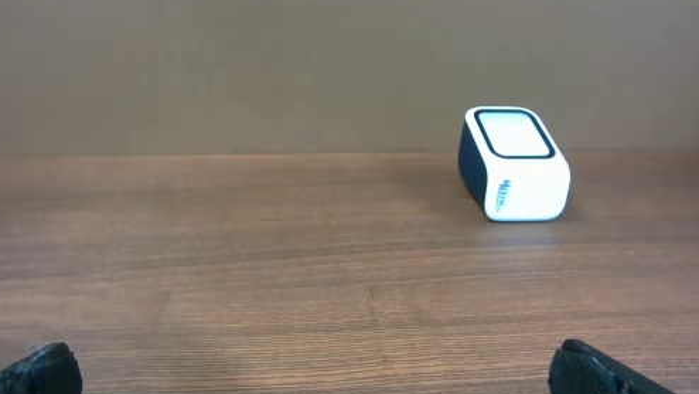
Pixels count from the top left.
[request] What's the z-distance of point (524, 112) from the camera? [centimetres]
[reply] Roughly 53.7 cm from the viewpoint.
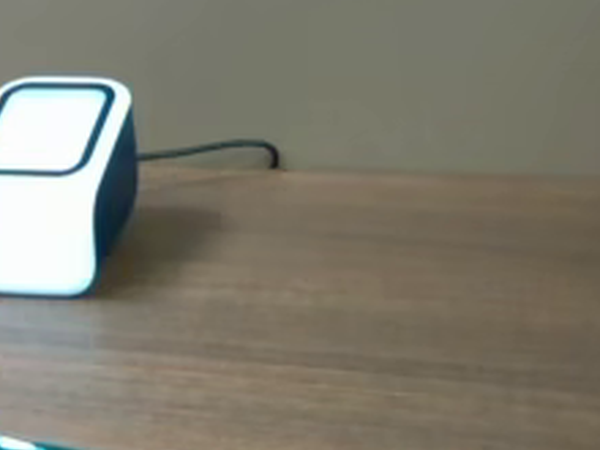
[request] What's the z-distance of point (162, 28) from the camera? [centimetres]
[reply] Roughly 59.9 cm from the viewpoint.
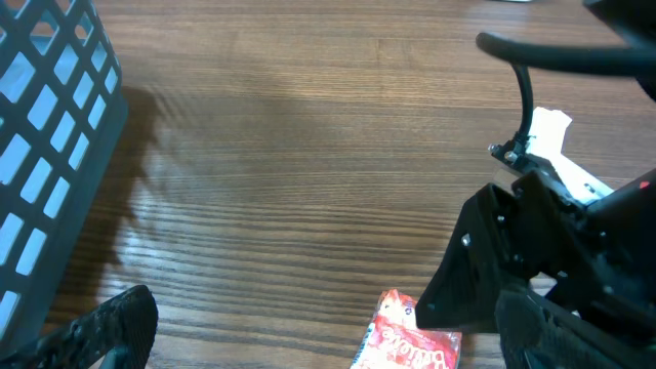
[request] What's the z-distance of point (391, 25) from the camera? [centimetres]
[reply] Roughly 40.6 cm from the viewpoint.
